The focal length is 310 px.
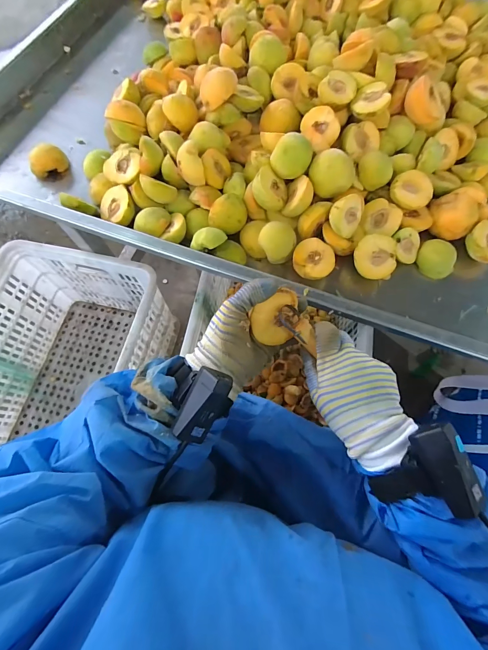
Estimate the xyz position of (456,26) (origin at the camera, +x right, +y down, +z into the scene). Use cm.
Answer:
(44.6, -62.8, 64.2)

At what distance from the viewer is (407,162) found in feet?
1.669

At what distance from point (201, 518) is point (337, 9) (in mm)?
970

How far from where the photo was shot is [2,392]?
2.338 ft

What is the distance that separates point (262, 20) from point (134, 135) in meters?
0.386

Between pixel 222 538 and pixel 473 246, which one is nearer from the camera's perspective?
pixel 222 538

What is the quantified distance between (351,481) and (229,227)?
383 millimetres

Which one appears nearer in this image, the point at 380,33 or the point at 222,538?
the point at 222,538

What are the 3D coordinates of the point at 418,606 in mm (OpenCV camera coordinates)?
(137, 221, 239)

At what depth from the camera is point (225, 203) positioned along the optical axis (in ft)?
1.518

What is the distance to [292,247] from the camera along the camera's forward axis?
470mm

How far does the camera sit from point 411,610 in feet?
0.770

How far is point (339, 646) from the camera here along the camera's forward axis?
0.612 feet

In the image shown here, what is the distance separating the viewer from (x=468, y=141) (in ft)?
1.739

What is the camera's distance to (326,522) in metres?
0.337

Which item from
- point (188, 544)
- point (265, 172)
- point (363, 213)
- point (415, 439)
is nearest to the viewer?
point (188, 544)

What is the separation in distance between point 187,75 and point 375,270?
1.694ft

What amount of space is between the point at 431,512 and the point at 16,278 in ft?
2.764

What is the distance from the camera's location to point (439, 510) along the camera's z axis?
0.869 ft

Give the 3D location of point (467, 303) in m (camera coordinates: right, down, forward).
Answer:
(0.343, -0.033, 0.469)

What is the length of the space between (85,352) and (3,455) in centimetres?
59.4

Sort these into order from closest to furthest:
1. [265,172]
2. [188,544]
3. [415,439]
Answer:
[188,544]
[415,439]
[265,172]
